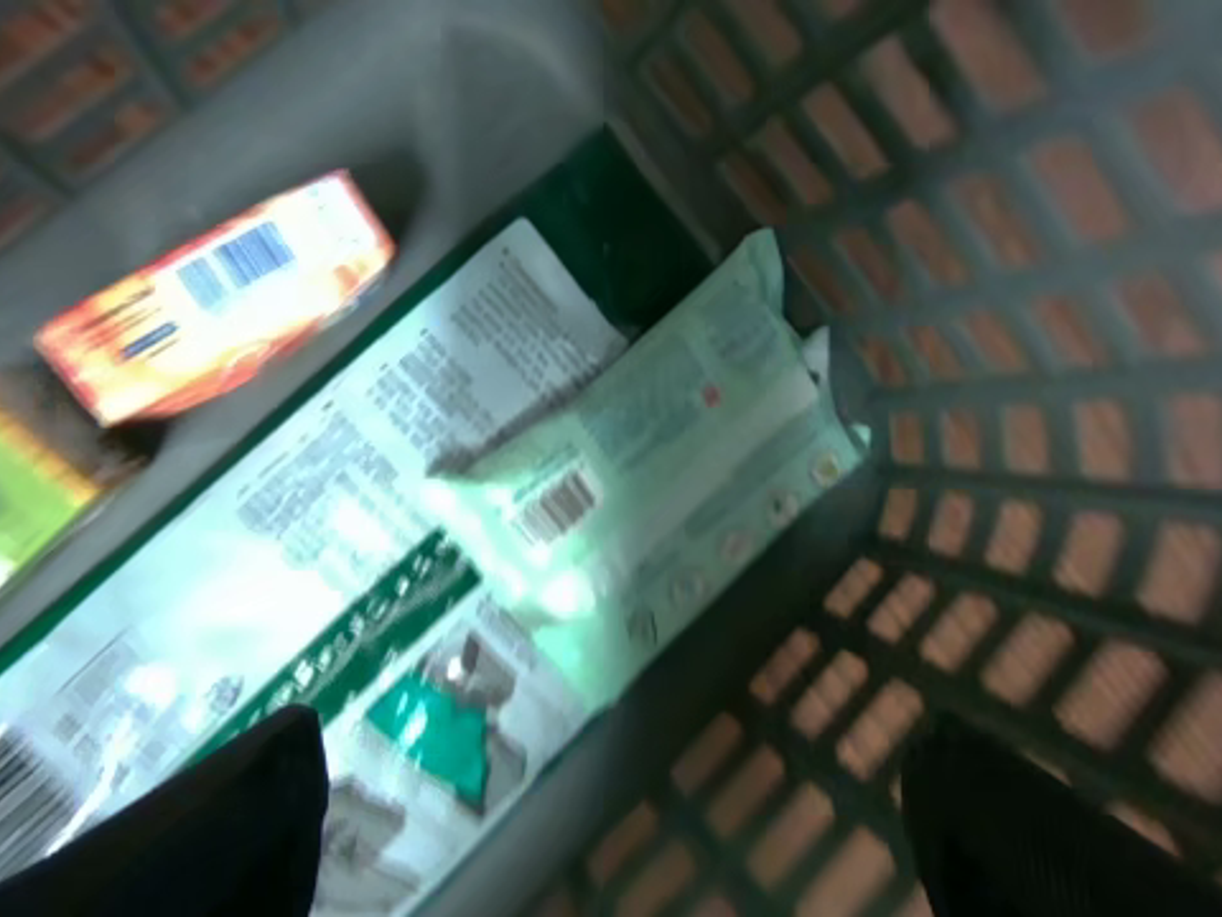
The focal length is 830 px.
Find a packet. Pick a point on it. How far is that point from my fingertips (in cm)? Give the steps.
Where the fingertips would meet: pixel (601, 752), depth ≈ 9.5 cm
Packet: pixel (612, 518), depth ≈ 23.6 cm
Ahead = object depth − fingertip depth = 23.6 − 9.5 = 14.1 cm
Right of the fingertips ≈ 0.2 cm
Down from the fingertips ≈ -1.7 cm
Distance = √(ahead² + right² + down²) = √(14.1² + 0.2² + (-1.7)²) = 14.2 cm
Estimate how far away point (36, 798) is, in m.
0.211
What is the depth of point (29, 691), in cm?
21.1
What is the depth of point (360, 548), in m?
0.232
